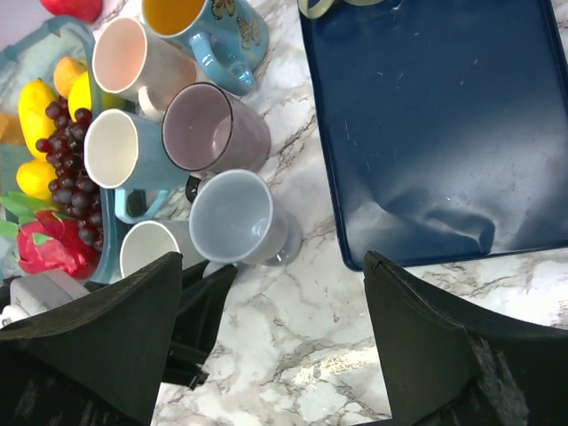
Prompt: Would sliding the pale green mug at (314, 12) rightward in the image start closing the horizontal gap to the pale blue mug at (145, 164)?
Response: no

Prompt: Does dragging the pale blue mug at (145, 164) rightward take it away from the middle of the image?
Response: no

